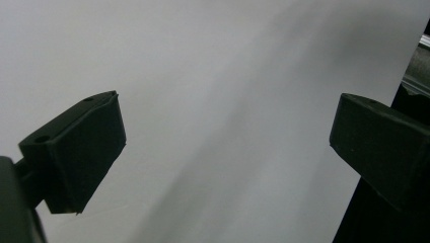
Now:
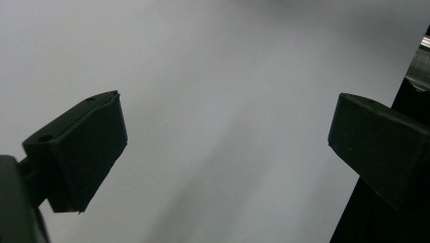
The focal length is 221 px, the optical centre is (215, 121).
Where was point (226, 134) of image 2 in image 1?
[209, 152]
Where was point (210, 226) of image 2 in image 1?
out of view
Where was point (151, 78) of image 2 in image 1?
[127, 87]
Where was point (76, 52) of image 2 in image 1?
[41, 55]
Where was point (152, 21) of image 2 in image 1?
[130, 20]
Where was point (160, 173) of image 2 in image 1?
[134, 199]
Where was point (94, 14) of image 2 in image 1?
[64, 10]
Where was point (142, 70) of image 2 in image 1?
[117, 77]
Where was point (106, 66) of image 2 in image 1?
[76, 72]
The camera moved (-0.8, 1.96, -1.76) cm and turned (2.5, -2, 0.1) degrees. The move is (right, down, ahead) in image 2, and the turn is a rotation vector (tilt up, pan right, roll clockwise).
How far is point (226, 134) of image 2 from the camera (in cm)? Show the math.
Same point in image 1: (209, 152)
Lens distortion: small
With the camera's turn undone = (209, 152) rotated by (-2.5, 2, -0.1) degrees = (217, 162)
Parallax in y = 162 - 134 = 28 px
Pixels from centre = 162 - 121 = 41 px
Depth = (focal length · move down - pixels from centre · move ahead) / parallax = (221 · 1.96 - 41 · (-1.76)) / 28 = (433.16 - (-72.16)) / 28 = 505.32 / 28 = 18.0 cm
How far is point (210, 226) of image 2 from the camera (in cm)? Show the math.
Same point in image 1: out of view, so can't triangulate
Estimated depth ≈ 14.4 cm
